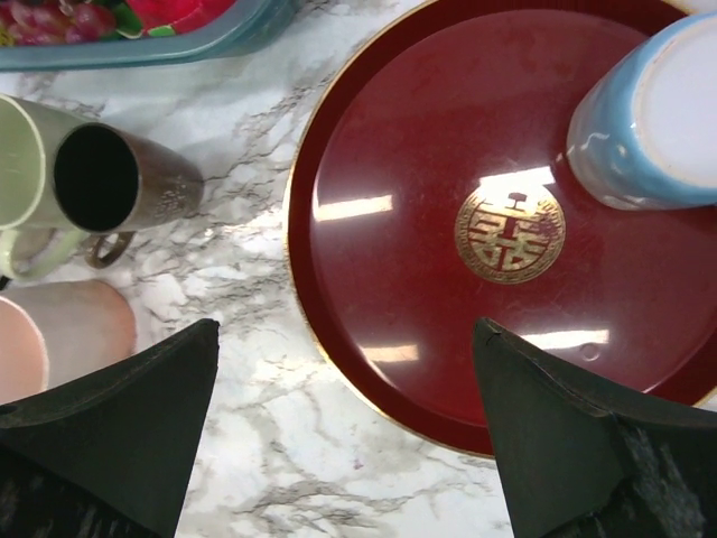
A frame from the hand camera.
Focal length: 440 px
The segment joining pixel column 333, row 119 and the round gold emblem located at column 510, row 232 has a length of 143 millimetres.
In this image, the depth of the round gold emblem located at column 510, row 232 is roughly 293 millimetres.
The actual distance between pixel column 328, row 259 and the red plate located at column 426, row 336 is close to 90 millimetres.
